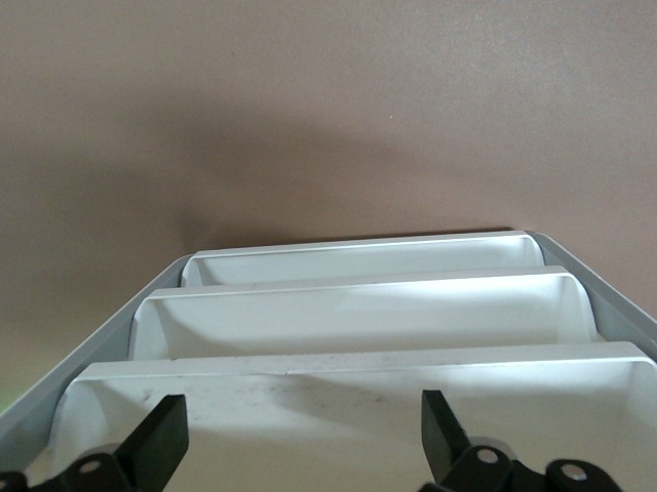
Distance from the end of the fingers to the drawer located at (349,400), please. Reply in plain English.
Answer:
Distance from the fingertips to the drawer located at (349,400): 2.1 centimeters.
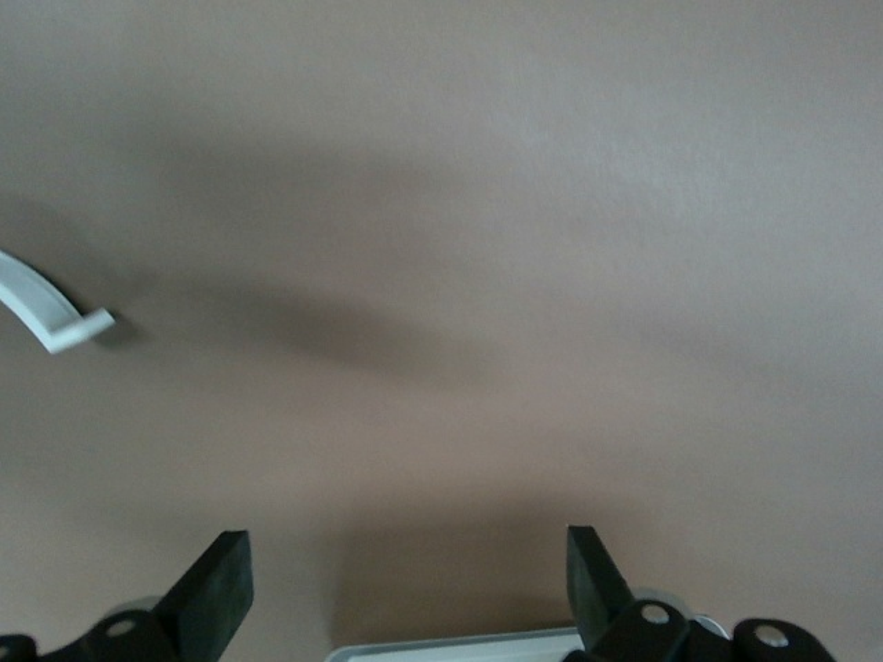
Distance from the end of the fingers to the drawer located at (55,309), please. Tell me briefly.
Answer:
Distance from the fingertips to the drawer: 24.4 centimeters.
